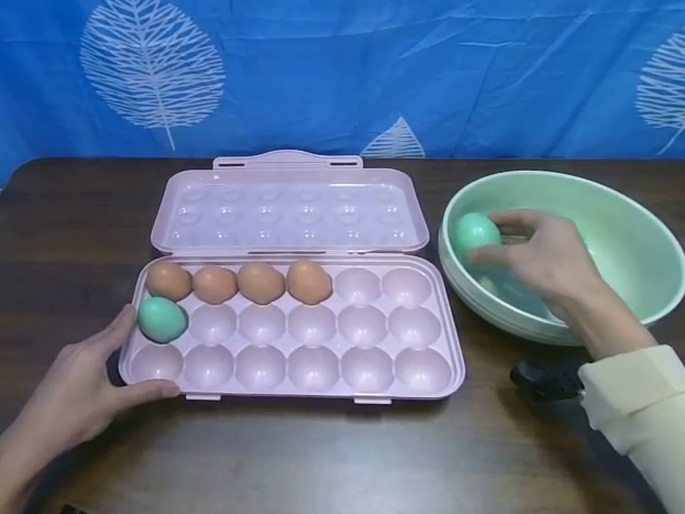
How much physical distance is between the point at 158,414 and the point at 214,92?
1.311 feet

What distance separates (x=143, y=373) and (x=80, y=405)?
93 millimetres

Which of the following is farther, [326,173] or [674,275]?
[326,173]

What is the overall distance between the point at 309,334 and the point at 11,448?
0.267 m

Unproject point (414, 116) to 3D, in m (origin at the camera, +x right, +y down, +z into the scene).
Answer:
(0.089, -0.194, 0.654)

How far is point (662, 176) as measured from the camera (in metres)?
0.734

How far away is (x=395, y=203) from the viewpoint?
637 millimetres

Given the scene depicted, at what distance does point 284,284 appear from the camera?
1.726 feet

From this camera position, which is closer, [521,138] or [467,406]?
[467,406]

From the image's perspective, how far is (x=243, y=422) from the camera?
0.469m

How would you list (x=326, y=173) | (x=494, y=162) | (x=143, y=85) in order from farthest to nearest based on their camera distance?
1. (x=494, y=162)
2. (x=326, y=173)
3. (x=143, y=85)

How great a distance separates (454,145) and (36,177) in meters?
0.568

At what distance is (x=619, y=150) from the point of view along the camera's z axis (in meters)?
0.719

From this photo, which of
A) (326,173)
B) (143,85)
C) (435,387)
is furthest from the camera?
(326,173)

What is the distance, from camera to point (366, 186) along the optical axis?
0.655m

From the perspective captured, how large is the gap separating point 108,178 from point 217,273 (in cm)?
27.9

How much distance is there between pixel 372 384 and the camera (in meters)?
0.482

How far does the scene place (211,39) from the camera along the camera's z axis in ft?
1.713

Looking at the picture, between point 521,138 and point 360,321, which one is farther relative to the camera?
point 521,138

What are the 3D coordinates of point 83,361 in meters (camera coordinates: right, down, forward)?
(-0.203, 0.093, 0.387)

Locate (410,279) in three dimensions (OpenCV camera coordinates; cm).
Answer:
(6.7, 2.5, 55.3)

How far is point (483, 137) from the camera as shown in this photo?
0.688m

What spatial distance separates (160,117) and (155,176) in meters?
0.096
